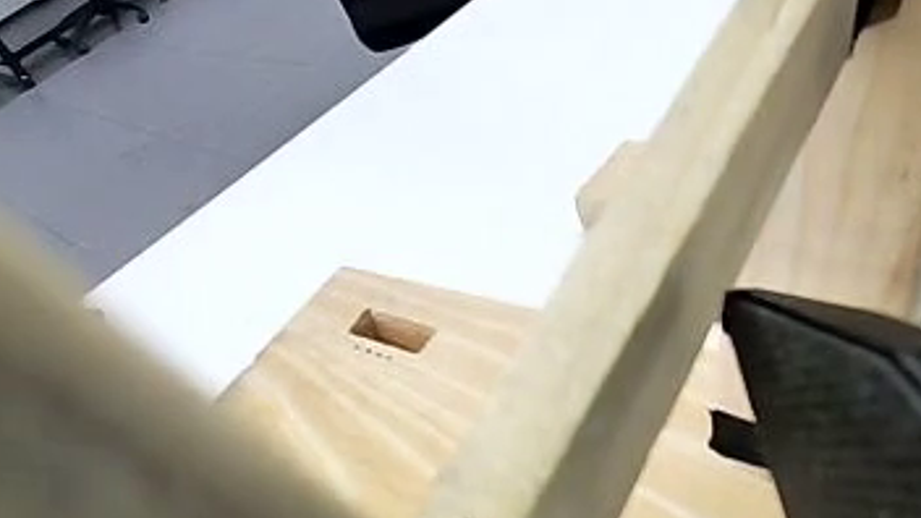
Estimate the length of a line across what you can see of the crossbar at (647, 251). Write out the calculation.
True span ≈ 1.8 cm
Edges: (581, 218), (724, 289)
Span in pixels = sqrt((724 - 581)^2 + (289 - 218)^2) = 160 px
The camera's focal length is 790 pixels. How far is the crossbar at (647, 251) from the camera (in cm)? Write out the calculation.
Distance from the camera = focal length * true span / span in pixels = 790 * 1.8 / 160 = 8.9 cm
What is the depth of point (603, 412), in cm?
7.5
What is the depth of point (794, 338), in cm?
7.7
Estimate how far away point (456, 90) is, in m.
0.491
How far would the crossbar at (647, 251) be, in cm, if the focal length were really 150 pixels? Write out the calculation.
Distance from the camera = focal length * true span / span in pixels = 150 * 1.8 / 160 = 1.7 cm
